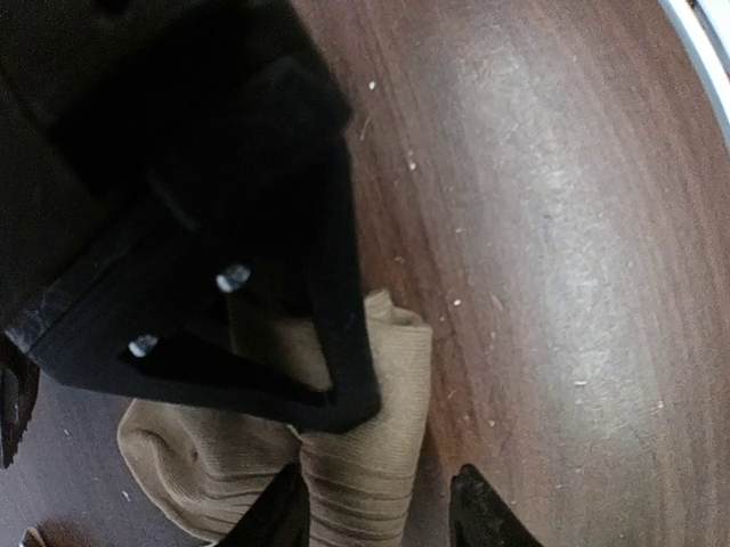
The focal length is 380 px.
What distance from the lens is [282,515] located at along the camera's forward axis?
72 mm

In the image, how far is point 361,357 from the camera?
0.283 ft

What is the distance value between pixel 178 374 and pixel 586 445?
0.395 feet

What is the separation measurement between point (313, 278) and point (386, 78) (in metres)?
0.080

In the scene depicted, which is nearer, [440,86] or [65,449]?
[440,86]

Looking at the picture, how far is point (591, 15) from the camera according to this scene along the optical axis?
9.7 cm

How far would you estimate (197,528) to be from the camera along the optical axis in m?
0.117

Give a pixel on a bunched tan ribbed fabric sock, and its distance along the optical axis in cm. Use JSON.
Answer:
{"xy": [372, 456], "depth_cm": 9.9}

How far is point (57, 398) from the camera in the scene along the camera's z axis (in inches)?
5.71

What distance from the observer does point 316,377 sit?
0.097 metres

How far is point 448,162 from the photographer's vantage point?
0.109 meters

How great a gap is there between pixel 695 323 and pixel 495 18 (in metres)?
0.122

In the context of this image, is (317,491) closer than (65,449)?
Yes

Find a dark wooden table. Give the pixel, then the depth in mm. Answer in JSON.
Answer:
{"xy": [548, 229], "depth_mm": 105}

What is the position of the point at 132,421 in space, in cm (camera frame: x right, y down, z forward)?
(-9.6, 5.4, 12.5)

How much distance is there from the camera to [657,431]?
0.101m

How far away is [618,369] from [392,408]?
73 millimetres

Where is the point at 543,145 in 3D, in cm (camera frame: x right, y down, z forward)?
(5.1, -4.3, 10.4)
